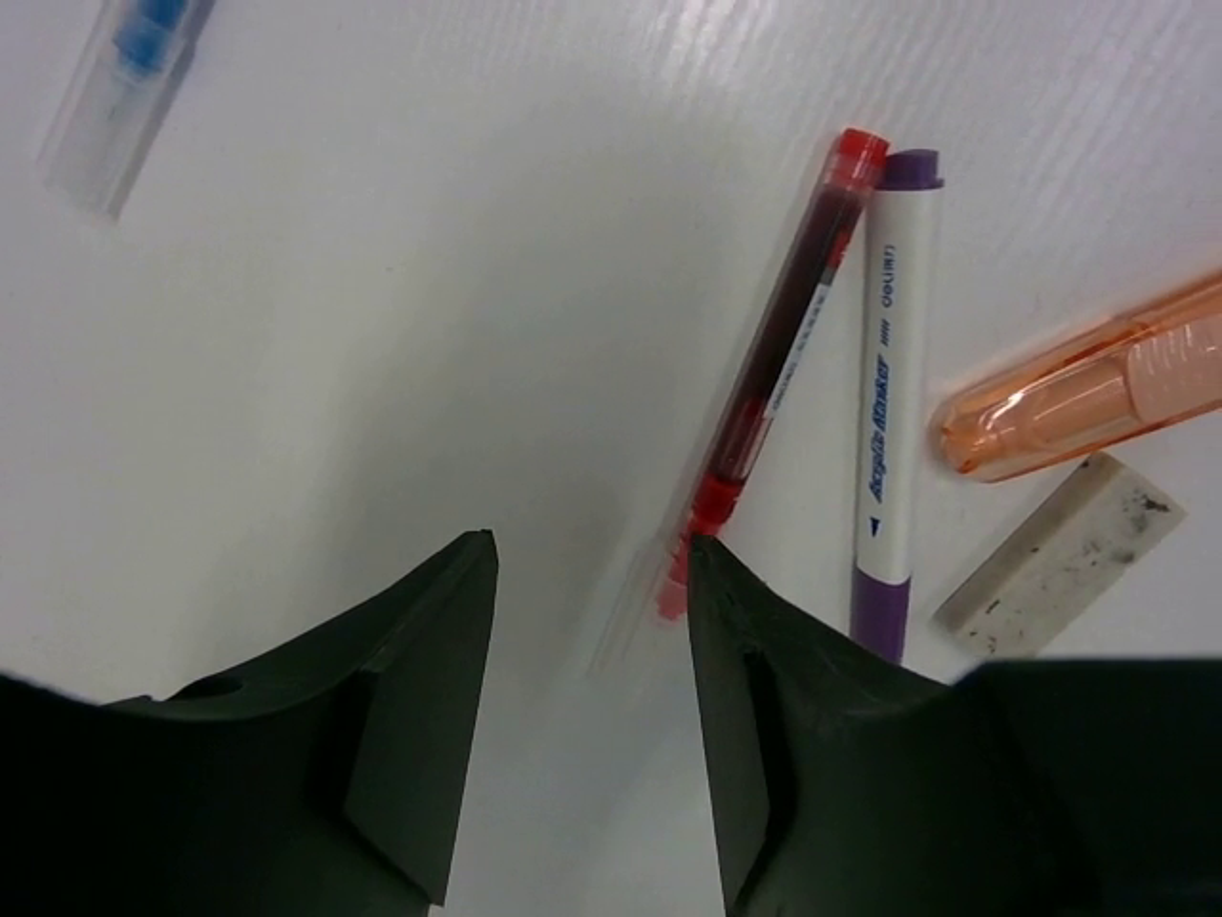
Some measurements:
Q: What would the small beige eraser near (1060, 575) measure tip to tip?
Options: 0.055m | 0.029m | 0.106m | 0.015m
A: 0.055m
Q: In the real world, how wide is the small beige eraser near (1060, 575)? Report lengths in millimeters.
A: 25mm
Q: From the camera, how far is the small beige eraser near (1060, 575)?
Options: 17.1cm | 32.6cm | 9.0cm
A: 17.1cm
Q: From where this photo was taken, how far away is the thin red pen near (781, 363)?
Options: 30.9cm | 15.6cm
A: 15.6cm
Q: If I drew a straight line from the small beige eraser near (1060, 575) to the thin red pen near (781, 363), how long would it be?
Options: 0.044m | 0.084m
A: 0.084m
